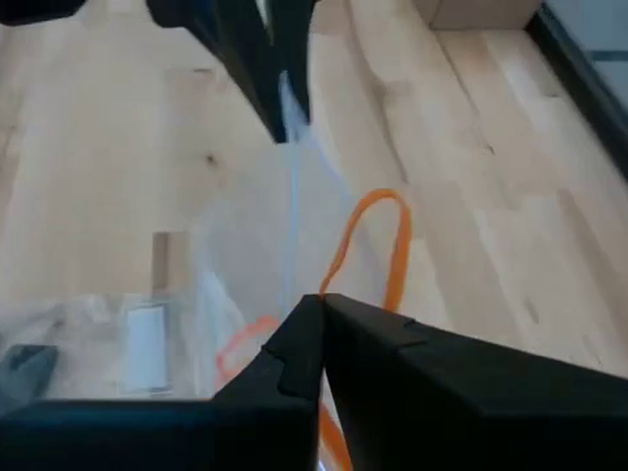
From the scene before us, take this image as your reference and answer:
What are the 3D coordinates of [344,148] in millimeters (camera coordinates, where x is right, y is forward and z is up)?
(22, 322, 65)

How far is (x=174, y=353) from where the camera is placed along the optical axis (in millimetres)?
223

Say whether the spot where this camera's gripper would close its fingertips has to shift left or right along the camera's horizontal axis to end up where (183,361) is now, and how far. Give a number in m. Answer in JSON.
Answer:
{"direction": "left", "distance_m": 0.072}

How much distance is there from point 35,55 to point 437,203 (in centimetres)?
33.3

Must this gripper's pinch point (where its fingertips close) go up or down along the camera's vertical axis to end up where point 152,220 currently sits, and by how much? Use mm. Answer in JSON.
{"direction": "up", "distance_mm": 29}

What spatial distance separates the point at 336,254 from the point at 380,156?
9.4 centimetres

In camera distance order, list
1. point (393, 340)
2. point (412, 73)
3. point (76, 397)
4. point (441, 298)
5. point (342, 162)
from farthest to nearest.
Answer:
point (412, 73)
point (342, 162)
point (441, 298)
point (76, 397)
point (393, 340)

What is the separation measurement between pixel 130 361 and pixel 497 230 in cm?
25.1

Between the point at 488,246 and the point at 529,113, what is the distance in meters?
0.154

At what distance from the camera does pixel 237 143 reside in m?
0.307

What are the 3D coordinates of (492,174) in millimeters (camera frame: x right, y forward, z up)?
(134, 332, 46)

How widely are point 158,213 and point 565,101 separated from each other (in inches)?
14.29

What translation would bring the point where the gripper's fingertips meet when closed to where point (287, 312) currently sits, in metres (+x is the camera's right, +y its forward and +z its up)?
(-0.018, 0.137, -0.025)

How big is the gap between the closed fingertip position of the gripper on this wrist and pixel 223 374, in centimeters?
13.5

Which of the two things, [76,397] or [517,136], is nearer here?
[76,397]

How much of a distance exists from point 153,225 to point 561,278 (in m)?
0.269

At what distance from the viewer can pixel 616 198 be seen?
13.39 inches

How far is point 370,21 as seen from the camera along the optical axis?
0.414 metres

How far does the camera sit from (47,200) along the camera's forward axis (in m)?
0.257

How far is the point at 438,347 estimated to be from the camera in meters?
0.065

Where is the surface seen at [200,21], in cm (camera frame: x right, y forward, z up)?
(-3.9, 14.4, 7.4)

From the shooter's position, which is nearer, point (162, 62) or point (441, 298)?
point (441, 298)

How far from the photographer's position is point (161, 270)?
24.6 cm

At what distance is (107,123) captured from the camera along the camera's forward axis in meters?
0.297

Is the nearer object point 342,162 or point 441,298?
point 441,298

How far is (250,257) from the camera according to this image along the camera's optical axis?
0.856ft

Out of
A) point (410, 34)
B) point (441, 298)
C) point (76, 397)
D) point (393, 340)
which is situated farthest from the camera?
point (410, 34)
